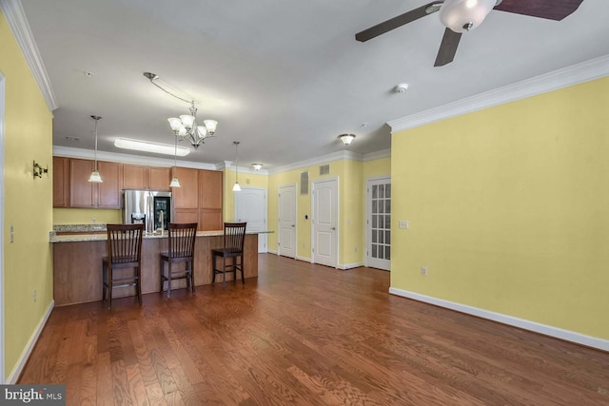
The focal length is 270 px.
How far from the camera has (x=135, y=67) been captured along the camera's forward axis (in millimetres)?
2498

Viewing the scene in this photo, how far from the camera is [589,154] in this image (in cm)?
257

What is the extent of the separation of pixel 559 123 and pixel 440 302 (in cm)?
239

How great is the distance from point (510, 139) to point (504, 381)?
2409mm

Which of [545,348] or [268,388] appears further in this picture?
[545,348]

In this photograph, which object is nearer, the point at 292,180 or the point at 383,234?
the point at 383,234

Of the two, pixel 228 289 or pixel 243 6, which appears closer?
pixel 243 6

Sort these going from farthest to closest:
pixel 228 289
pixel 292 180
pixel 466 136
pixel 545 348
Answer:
pixel 292 180 → pixel 228 289 → pixel 466 136 → pixel 545 348

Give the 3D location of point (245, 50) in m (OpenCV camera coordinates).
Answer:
(-0.48, -1.26, 2.24)

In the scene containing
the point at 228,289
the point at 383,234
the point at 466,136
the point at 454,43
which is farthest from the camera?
the point at 383,234

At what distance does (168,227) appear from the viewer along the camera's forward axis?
378cm

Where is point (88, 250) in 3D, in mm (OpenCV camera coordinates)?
(-2903, 638, 3645)

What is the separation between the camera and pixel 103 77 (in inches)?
106

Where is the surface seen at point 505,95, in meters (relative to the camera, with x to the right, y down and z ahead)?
(2.24, -1.20, 3.03)

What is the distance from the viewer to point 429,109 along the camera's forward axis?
3.55m

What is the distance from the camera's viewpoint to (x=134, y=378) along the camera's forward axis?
1982 millimetres

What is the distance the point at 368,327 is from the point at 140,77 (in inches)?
136

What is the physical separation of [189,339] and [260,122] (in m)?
2.90

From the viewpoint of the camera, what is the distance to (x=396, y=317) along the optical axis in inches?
125

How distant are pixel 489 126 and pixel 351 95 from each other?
1.66 m

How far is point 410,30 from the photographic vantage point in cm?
200

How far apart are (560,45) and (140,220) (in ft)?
22.8

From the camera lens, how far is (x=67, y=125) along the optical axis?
4137mm
